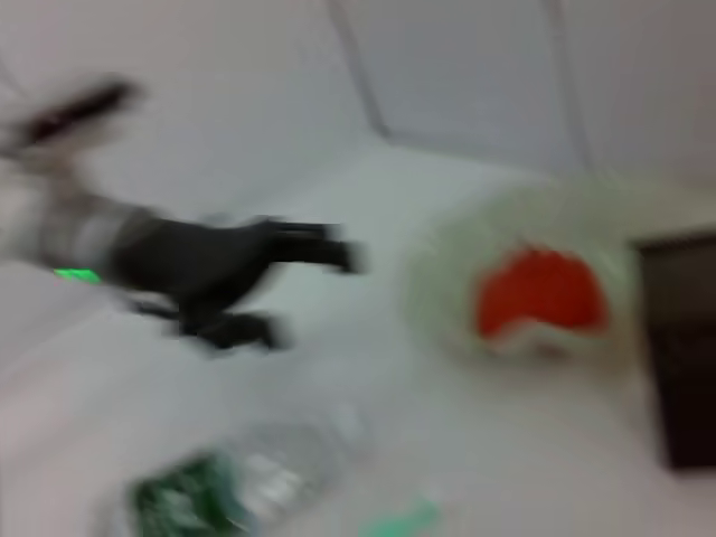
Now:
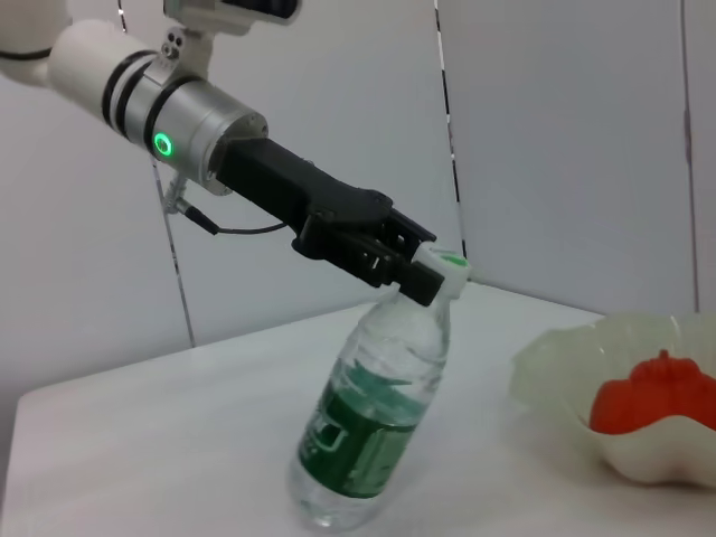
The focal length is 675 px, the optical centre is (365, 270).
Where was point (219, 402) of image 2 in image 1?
[180, 353]
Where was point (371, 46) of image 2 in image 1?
out of view
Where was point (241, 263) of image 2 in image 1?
[163, 200]
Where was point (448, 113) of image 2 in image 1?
out of view
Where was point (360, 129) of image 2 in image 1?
[238, 29]
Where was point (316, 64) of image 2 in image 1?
out of view
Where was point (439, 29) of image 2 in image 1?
out of view
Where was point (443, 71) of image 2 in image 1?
out of view
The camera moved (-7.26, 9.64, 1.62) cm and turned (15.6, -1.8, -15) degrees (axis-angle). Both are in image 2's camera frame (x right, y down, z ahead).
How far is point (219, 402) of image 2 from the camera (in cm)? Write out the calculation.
Same point in image 1: (180, 353)
Lens distortion: small
Corrected for the turn = (180, 353) rotated by (-15.6, 1.8, 15) degrees = (151, 494)
Parallax in y = 494 - 402 = 92 px
Pixels from centre = 494 - 270 = 224 px
Depth = (focal length × move down - pixels from centre × move ahead) / parallax = (675 × 9.64 - 224 × 1.62) / 92 = (6507 - 362.88) / 92 = 6144.12 / 92 = 66.8 cm
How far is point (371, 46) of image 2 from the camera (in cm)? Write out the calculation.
Same point in image 1: out of view, so can't triangulate
Estimated depth ≈ 87.6 cm
